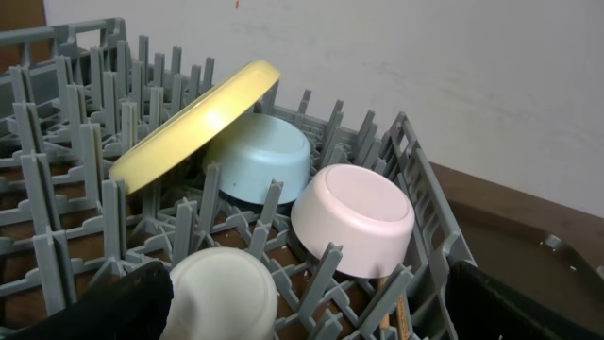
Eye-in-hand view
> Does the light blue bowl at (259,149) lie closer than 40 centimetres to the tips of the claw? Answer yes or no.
Yes
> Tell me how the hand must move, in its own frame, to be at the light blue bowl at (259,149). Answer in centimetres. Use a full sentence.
Using the gripper's own axes, the move from the fingertips to the light blue bowl at (259,149) is 4.1 centimetres left, 3.6 centimetres down and 19.3 centimetres forward.
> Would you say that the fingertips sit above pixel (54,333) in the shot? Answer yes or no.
Yes.
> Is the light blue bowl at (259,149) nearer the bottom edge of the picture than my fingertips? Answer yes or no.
No.
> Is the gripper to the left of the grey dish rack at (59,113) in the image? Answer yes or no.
No
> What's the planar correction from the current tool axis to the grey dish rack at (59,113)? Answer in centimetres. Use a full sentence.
Aligning the claw with the grey dish rack at (59,113) in the tool frame takes 30.0 centimetres left and 2.9 centimetres down.
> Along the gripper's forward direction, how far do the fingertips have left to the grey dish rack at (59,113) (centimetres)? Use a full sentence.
The gripper's remaining advance to be level with the grey dish rack at (59,113) is 29.3 centimetres.
